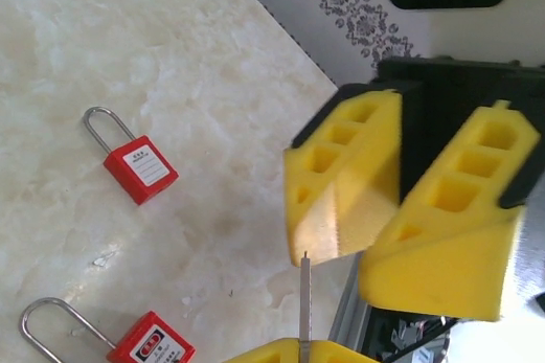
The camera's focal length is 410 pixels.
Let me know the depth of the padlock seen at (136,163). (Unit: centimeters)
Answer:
33.0
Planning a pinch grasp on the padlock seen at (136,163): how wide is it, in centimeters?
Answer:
3.8
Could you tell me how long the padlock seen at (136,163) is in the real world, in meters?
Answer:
0.092
